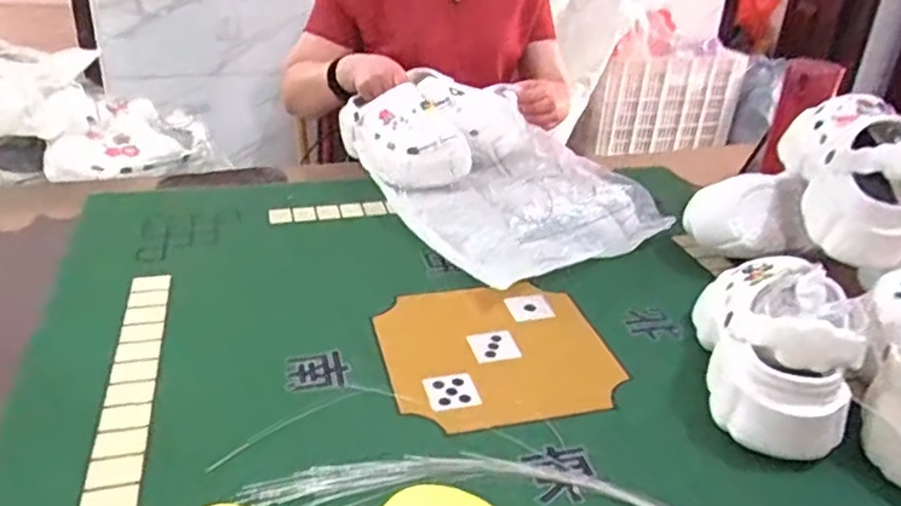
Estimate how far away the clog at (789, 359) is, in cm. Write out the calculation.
Edge pixels: (783, 255), (783, 459)
True size: about 18.7 cm
Size in the image = 459 - 255 = 204 px
Focal length: about 720 px
Depth = focal length * true size / size in the image = 720 * 18.7 / 204 = 66.0 cm
